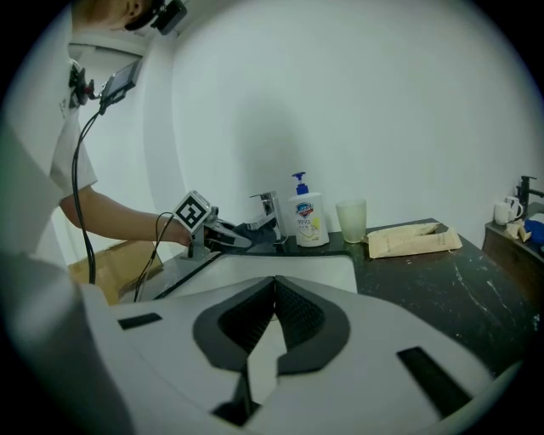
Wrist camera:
(1) is the faucet @ (269, 214) further away than 30 cm from cam
Return JSON.
Solution: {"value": true}
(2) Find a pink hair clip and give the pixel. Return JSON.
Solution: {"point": null}
